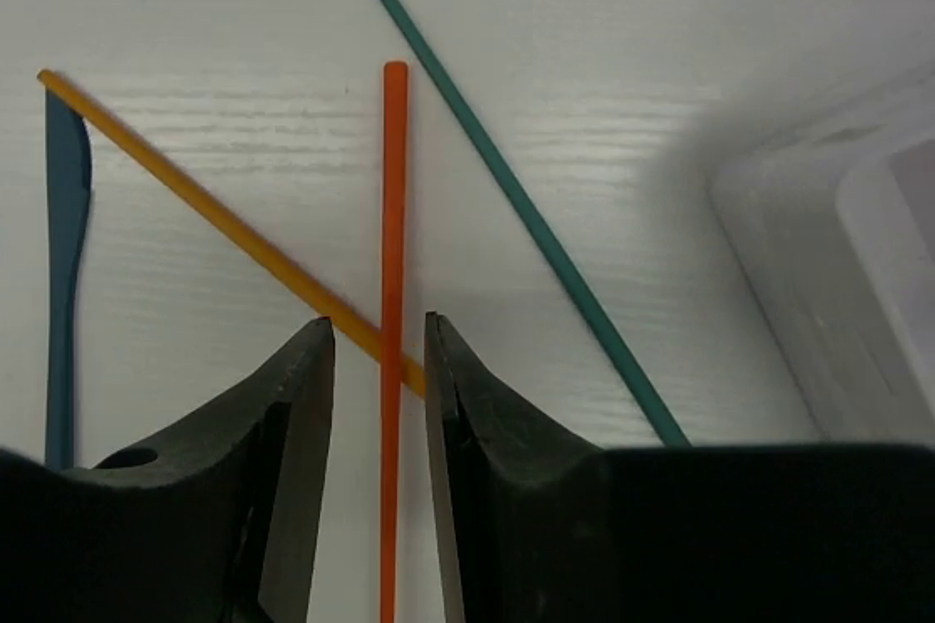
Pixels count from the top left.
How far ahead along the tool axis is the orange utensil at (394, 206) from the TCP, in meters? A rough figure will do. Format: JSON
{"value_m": 0.05}

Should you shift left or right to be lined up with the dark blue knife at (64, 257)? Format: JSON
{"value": "left"}

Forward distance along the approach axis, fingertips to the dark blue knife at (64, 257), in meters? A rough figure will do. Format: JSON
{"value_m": 0.05}

